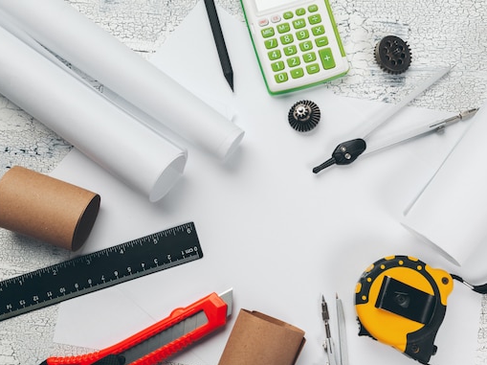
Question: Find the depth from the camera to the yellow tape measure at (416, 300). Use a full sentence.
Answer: Seen from the camera, the yellow tape measure at (416, 300) lies at a depth of 61.5 cm.

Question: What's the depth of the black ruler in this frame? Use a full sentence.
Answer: From where the picture was taken, the black ruler is about 64.1 cm away.

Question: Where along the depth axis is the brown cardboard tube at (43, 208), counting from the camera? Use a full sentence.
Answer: From where the picture was taken, the brown cardboard tube at (43, 208) is about 61.5 cm away.

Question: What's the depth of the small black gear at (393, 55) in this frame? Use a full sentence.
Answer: From where the picture was taken, the small black gear at (393, 55) is about 64.8 cm away.

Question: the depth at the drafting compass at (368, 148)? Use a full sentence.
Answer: The distance between the lens and the drafting compass at (368, 148) is 64.6 cm.

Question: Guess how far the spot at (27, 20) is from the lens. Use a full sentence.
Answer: The spot at (27, 20) lies at roughly 62.0 cm from the camera.

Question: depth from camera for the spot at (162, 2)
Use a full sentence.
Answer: Along the camera's viewing axis, the spot at (162, 2) is 65.7 cm out.

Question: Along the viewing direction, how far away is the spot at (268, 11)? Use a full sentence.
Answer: From where the picture was taken, the spot at (268, 11) is about 64.4 cm away.

